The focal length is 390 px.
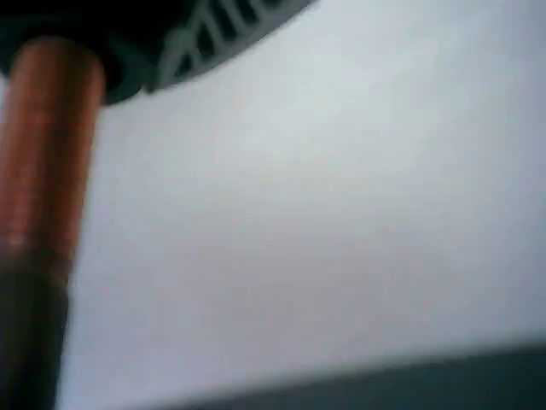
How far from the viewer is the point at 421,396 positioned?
0.182 m

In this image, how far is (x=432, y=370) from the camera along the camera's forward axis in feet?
0.620

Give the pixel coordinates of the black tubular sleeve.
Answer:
[29,342]

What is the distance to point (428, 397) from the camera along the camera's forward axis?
0.181m
